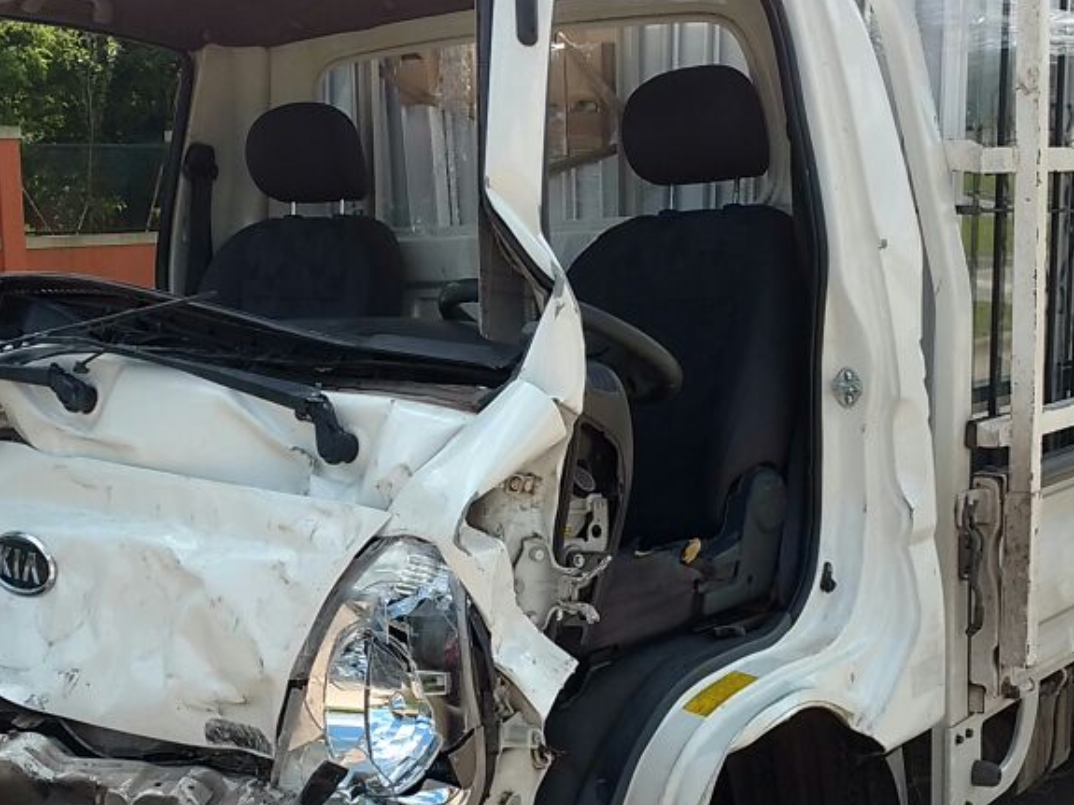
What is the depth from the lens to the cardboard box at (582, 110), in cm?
455.9
